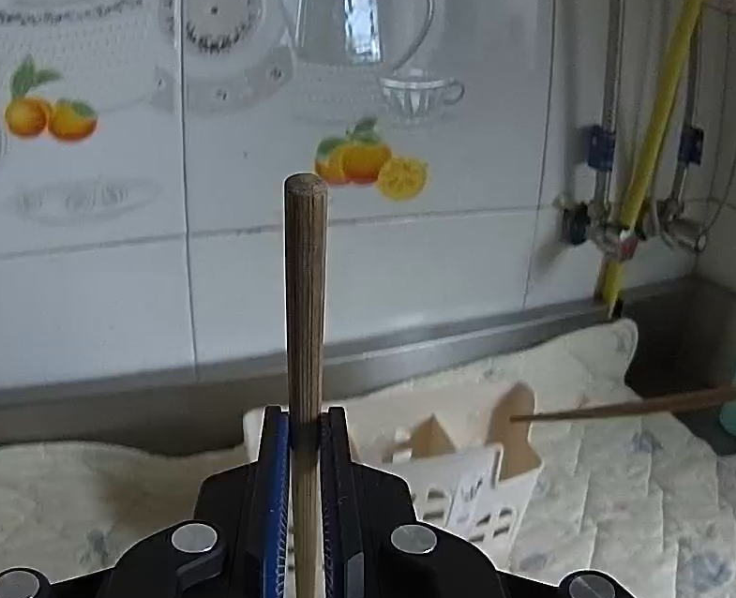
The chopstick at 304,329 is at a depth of 0.11 metres.
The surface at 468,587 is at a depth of 0.06 metres.
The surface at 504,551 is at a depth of 0.40 metres.
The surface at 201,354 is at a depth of 0.45 metres.
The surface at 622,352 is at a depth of 0.63 metres.
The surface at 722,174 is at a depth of 0.65 metres.
